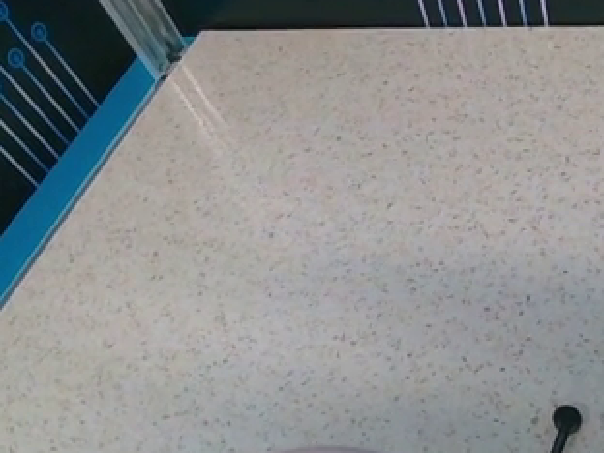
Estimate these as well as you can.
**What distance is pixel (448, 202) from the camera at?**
The picture puts pixel (448, 202) at a depth of 21.5 inches.

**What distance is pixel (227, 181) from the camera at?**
The picture puts pixel (227, 181) at a depth of 25.9 inches.

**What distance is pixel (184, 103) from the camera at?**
The picture puts pixel (184, 103) at a depth of 29.8 inches.

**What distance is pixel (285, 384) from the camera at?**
The picture puts pixel (285, 384) at a depth of 19.7 inches.

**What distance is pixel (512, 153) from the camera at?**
The picture puts pixel (512, 153) at a depth of 21.7 inches.

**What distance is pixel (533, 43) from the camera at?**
The picture puts pixel (533, 43) at a depth of 24.4 inches.

